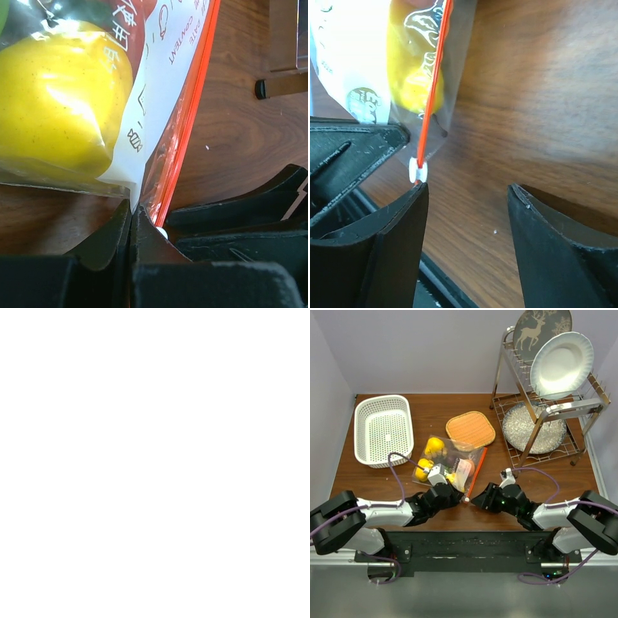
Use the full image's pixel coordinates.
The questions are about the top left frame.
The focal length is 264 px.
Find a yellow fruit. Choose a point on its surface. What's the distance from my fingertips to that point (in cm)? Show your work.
Where the fingertips would meet: at (133, 208), depth: about 14.8 cm
Yellow fruit: at (49, 101), depth: about 9.6 cm
Ahead = object depth - fingertip depth = 9.6 - 14.8 = -5.2 cm
Right of the fingertips: about -2.8 cm
Down from the fingertips: about -4.7 cm
Total distance = sqrt(ahead^2 + right^2 + down^2) = sqrt((-5.2)^2 + (-2.8)^2 + (-4.7)^2) = 7.5 cm
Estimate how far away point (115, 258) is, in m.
0.07
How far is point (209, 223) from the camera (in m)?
0.22
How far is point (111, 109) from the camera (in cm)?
10.7
